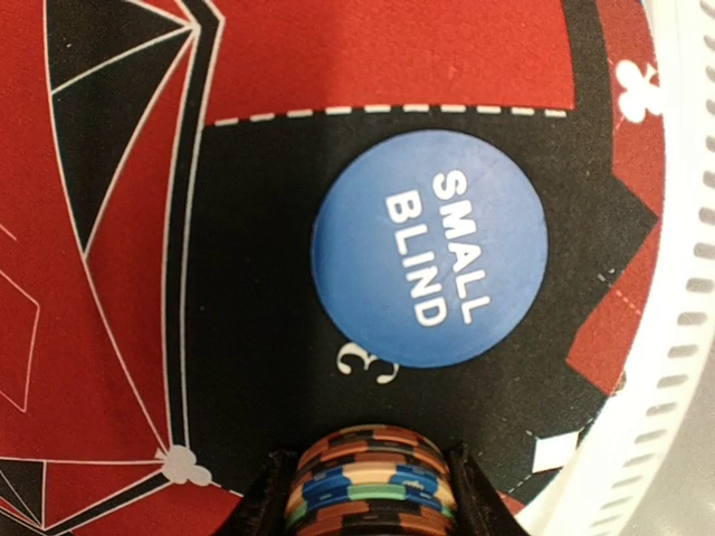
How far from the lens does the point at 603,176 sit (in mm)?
69

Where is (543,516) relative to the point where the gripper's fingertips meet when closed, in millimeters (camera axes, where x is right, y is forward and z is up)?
(61, 11, -31)

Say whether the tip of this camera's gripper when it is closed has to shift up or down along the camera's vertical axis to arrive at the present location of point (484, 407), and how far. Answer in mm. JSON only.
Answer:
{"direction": "up", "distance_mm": 21}

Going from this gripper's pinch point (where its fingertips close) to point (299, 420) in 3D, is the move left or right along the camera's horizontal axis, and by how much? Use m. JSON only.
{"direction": "left", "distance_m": 0.017}

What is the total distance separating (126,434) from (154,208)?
0.065 meters

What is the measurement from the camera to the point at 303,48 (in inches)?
2.52

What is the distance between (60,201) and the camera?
0.223ft

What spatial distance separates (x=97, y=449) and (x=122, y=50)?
11.0 centimetres

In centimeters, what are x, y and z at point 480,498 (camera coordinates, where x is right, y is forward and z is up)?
(2.4, 6.7, -4.6)

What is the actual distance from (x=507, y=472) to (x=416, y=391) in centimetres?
3.9

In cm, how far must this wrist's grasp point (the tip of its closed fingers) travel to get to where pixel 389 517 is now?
3.5

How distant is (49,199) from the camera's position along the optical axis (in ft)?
0.222

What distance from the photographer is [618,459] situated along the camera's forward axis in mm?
100

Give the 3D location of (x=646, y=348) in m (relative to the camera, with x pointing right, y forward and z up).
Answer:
(0.082, 0.089, -0.021)

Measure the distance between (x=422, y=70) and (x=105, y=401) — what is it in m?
0.113

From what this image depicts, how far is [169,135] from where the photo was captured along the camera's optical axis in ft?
0.220

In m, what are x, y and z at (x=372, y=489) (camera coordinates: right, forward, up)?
(0.001, 0.066, -0.041)

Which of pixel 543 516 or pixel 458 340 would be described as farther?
pixel 543 516

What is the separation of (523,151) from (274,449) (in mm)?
91

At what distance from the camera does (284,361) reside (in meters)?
0.081

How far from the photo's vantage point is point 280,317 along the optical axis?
78mm

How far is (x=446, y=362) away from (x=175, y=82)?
8.3 cm

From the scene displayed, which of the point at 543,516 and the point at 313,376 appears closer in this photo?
the point at 313,376

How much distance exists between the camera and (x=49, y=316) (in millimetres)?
75
